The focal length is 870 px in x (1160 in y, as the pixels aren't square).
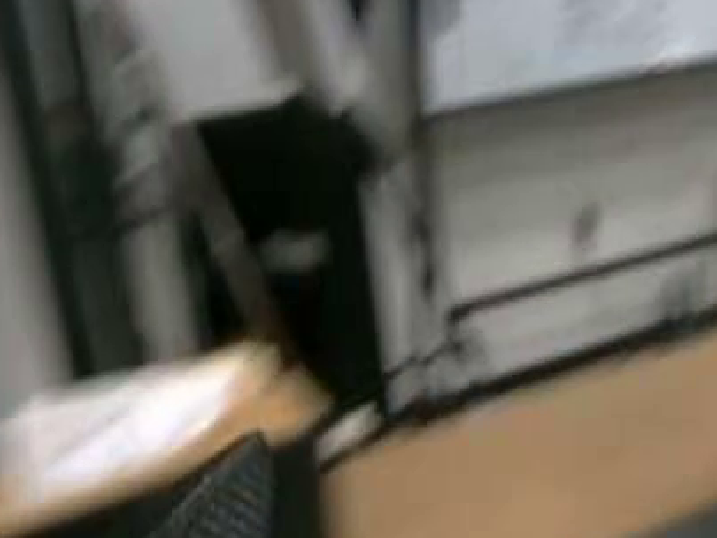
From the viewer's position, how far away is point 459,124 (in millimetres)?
2985

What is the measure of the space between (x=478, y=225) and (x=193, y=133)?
98.1 cm

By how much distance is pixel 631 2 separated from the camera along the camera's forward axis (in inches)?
104.81

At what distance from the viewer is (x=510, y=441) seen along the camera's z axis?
63.8cm

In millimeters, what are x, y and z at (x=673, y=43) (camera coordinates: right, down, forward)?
(1025, -560, 2716)

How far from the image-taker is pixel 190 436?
21.45 inches

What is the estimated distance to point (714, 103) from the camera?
3213mm

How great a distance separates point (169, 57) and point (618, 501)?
88.54 inches

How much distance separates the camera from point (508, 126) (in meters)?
3.037

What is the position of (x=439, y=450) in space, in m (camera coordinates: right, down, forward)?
(0.063, 0.105, 0.659)

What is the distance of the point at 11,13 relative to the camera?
735mm

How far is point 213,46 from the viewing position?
2588mm

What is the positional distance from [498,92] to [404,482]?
2099 millimetres

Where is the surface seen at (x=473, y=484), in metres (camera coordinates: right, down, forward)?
(0.081, 0.113, 0.596)

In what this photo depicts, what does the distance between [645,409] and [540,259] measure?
100.47 inches

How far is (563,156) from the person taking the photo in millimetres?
3102
